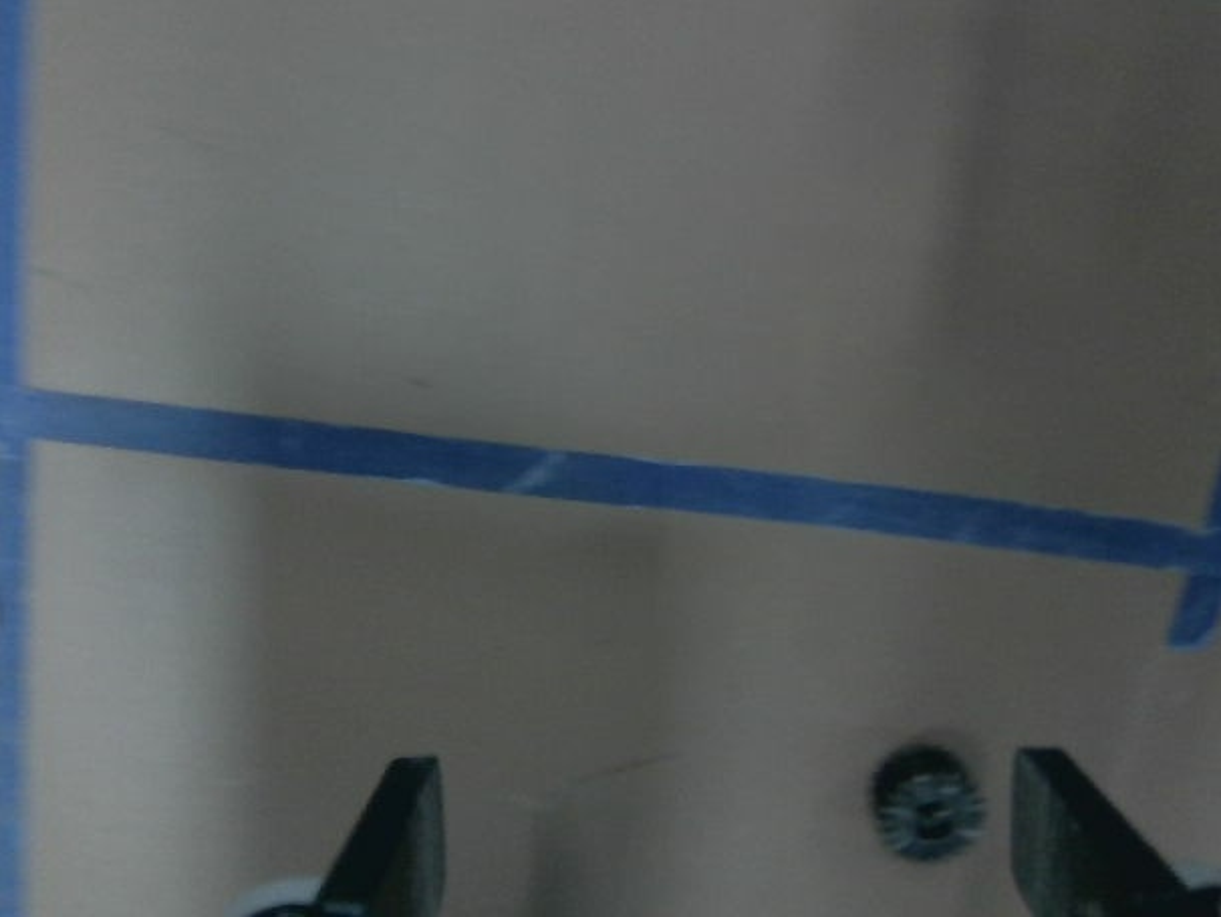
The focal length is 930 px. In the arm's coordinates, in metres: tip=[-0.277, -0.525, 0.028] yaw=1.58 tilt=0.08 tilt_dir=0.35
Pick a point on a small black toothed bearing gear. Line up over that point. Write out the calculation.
Small black toothed bearing gear: at (927, 805)
Spot straight below the gripper: (704, 681)
Error right in the picture ≈ 0.047 m
Error up in the picture ≈ -0.029 m
Picture right, in the arm's axes = (cos(yaw), sin(yaw)) = (cos(1.58), sin(1.58)) = (-0.009, 1.000)
Picture up, in the arm's axes = (-sin(yaw), cos(yaw)) = (-1.000, -0.009)
Move = error right · picture right + error up · picture up = 0.047 · (-0.009, 1.000) + (-0.029) · (-1.000, -0.009) = (0.029, 0.047) m
Target = tip + move = (-0.277, -0.525) + (0.029, 0.047) = (-0.248, -0.478) m
Length of the move = √(0.029² + 0.047²) = 0.055 m
Lined up before moving (within 0.02 m)? 0.055 ≥ 0.02, so no
